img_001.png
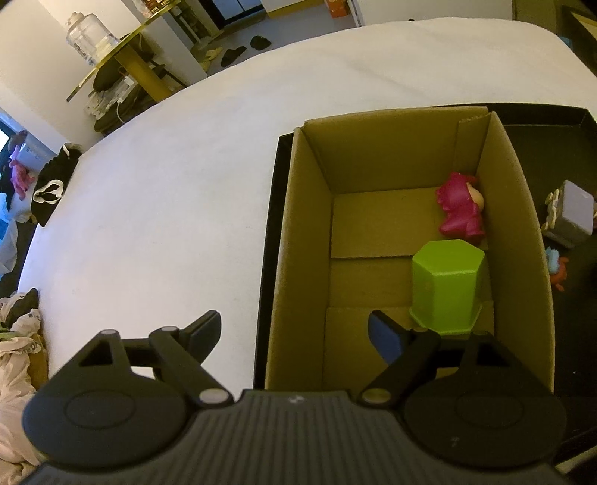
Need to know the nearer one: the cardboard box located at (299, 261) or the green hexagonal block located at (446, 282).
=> The green hexagonal block.
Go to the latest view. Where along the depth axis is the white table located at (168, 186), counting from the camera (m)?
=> Approx. 0.398 meters.
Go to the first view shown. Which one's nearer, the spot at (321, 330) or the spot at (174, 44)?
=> The spot at (321, 330).
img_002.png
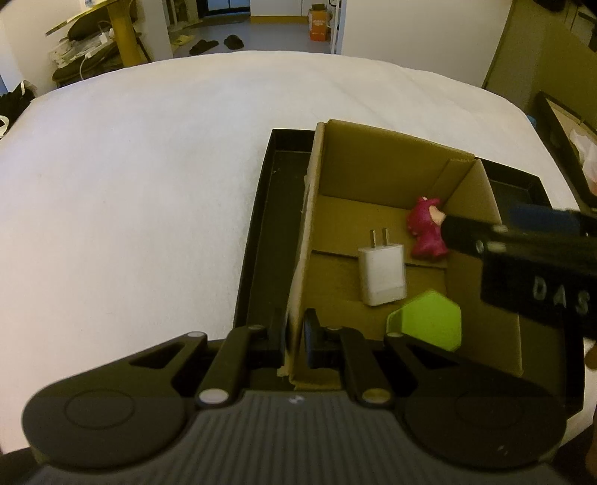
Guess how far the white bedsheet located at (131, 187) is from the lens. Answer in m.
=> Approx. 0.293 meters.
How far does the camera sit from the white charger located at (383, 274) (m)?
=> Approx. 0.204 meters.
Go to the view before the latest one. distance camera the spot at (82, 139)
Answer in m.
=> Approx. 1.078 meters.
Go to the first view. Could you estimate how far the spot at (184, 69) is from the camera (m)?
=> Approx. 1.307 meters.
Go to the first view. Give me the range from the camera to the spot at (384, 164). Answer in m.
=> Approx. 0.205 meters.
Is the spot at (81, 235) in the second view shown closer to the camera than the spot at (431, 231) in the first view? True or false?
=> False.
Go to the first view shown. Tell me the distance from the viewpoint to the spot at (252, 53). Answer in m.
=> Approx. 1.520 meters.
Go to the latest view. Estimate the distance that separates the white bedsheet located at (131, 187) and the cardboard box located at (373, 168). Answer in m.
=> Approx. 0.277 meters.
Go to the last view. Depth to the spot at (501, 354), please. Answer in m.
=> Approx. 0.135 meters.
